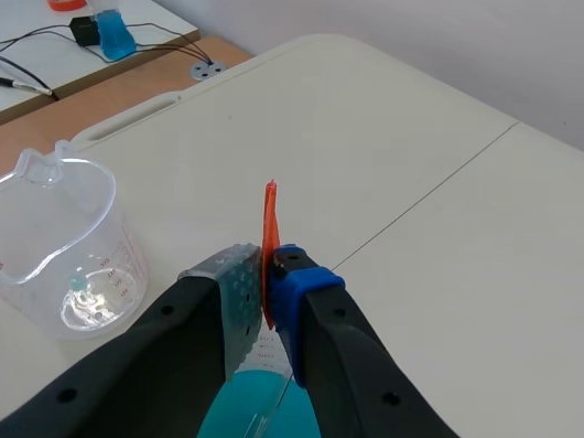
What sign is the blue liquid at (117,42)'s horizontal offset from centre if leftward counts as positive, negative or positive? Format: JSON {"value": "positive"}
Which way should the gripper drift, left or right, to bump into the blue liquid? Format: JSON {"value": "left"}
